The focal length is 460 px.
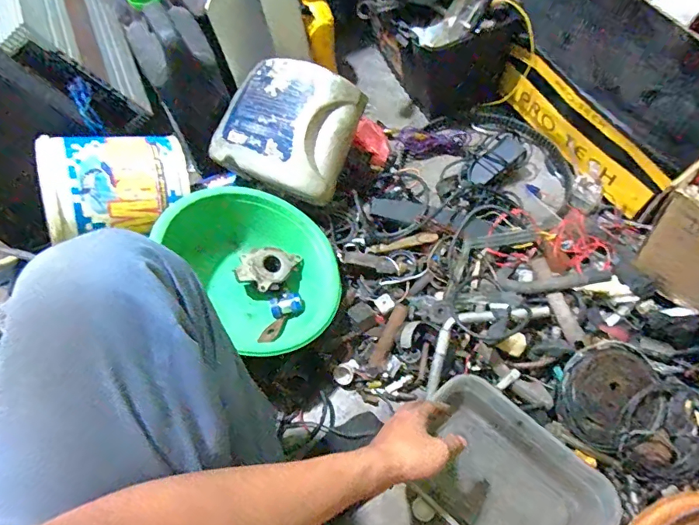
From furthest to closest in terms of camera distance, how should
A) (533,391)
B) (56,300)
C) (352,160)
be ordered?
(352,160) > (533,391) > (56,300)

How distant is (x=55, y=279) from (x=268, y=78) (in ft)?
1.674

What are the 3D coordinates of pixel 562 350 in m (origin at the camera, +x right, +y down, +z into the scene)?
(0.296, 0.122, 0.633)

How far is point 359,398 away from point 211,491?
16.48 inches

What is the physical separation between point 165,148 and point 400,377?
1.647ft

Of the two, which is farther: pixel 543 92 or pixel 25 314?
pixel 543 92

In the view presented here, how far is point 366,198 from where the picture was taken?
2.697ft

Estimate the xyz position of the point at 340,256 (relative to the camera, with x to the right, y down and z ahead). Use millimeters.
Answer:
(-15, -10, 758)

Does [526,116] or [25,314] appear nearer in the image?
[25,314]

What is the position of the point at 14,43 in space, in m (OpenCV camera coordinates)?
(-0.451, -0.295, 0.614)

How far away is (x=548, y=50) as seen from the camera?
794 mm

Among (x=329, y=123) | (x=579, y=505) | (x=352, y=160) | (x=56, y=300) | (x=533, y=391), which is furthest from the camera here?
(x=352, y=160)

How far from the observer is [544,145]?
0.918 m

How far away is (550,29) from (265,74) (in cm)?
48.7

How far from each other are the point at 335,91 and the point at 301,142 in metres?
0.093

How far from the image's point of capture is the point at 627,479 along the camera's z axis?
0.598 metres

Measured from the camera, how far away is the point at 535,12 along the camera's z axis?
30.57 inches

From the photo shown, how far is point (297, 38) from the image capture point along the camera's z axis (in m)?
0.792

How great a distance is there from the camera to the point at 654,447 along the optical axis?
59.0 centimetres

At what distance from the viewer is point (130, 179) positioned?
65.6cm

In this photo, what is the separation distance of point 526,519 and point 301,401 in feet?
1.127

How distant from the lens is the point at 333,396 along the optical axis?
28.41 inches

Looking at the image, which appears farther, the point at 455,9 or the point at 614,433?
the point at 455,9
